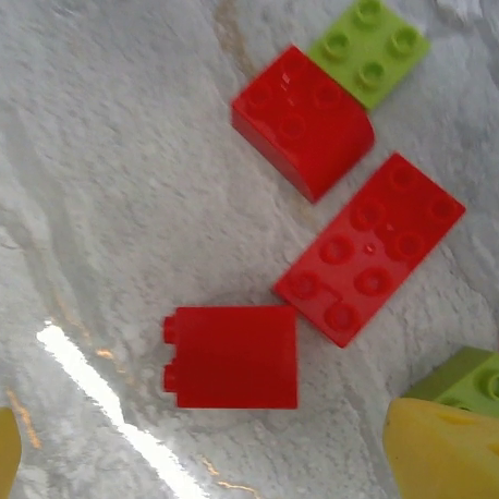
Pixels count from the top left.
Horizontal centring requires the red lego at pixel (x=402, y=213) to move toward the left.
On the horizontal axis of the image, the green lego at pixel (x=370, y=48) is positioned relative to the gripper on the right.
Toward the green lego at pixel (x=370, y=48), the red lego at pixel (x=402, y=213) must move in the image in this vertical direction: up.
